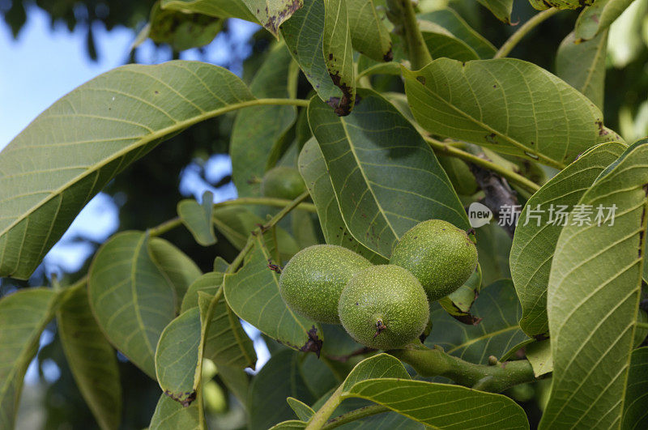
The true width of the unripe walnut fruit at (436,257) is 3.6 cm.
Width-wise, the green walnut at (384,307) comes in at 3.9 cm.
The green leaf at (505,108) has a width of 4.7 cm.
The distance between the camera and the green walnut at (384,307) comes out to 37.3 cm.
